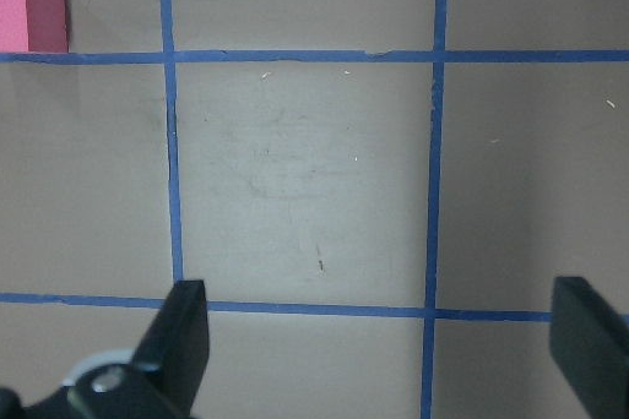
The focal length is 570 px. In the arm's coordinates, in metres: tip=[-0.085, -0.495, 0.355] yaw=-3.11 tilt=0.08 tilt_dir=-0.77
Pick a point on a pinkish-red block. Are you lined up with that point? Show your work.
Pinkish-red block: pixel (6, 15)
Spot straight below the gripper: (382, 132)
Error right in the image: about -0.302 m
Error up in the image: about 0.106 m
Image right, in the arm's axes = (cos(yaw), sin(yaw)) = (cos(-3.11), sin(-3.11)) = (-1.000, -0.032)
Image up, in the arm's axes = (-sin(yaw), cos(yaw)) = (0.032, -1.000)
Move = error right * image right + error up * image up = -0.302 * (-1.000, -0.032) + 0.106 * (0.032, -1.000) = (0.305, -0.096) m
New position = tip + move = (-0.085, -0.495) + (0.305, -0.096) = (0.220, -0.591) m
Distance to move = sqrt(0.305^2 + (-0.096)^2) = 0.320 m
Lined up (within 0.02 m)? 0.320 >= 0.02, so no
